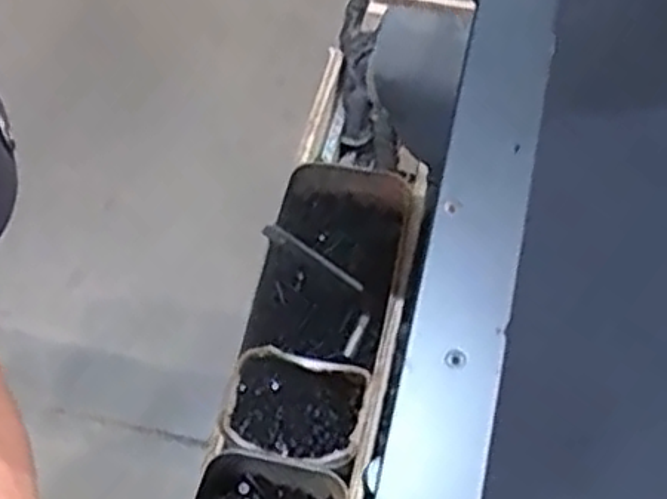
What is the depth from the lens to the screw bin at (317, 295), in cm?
87.0
